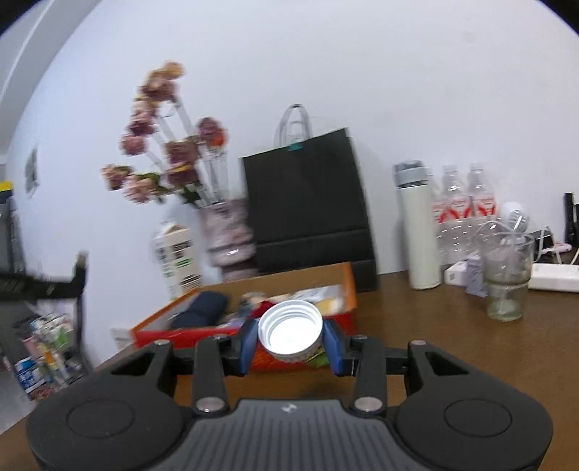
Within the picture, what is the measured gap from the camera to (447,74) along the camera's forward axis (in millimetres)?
440

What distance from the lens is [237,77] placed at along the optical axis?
0.603 meters

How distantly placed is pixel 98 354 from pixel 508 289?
72.36 inches

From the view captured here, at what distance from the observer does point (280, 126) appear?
0.605 meters

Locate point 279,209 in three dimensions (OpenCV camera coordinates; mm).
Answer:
(-24, -107, 557)

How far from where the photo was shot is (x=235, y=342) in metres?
0.103

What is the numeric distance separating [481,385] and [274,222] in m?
0.531

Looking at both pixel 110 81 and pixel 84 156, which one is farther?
pixel 84 156

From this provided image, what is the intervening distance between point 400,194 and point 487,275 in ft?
0.715

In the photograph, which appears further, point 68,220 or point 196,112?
point 68,220

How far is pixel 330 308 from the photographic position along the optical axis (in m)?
0.346

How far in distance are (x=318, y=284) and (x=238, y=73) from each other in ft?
1.973

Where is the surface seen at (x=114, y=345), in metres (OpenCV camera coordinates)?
(-0.923, 0.437, 1.137)

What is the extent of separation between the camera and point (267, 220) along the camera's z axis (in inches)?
22.40

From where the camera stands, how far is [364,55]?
0.493 meters

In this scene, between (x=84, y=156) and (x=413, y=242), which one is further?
(x=84, y=156)

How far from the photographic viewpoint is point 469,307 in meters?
0.342

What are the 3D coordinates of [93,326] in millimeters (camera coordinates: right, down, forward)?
(-1118, 368, 1186)

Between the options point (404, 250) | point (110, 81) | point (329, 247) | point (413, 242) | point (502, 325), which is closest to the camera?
point (502, 325)

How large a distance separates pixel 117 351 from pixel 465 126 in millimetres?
1679

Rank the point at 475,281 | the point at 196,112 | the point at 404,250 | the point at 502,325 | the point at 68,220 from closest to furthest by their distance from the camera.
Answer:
1. the point at 502,325
2. the point at 475,281
3. the point at 404,250
4. the point at 196,112
5. the point at 68,220

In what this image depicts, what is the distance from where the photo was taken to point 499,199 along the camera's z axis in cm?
46.4

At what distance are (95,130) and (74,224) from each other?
494 millimetres
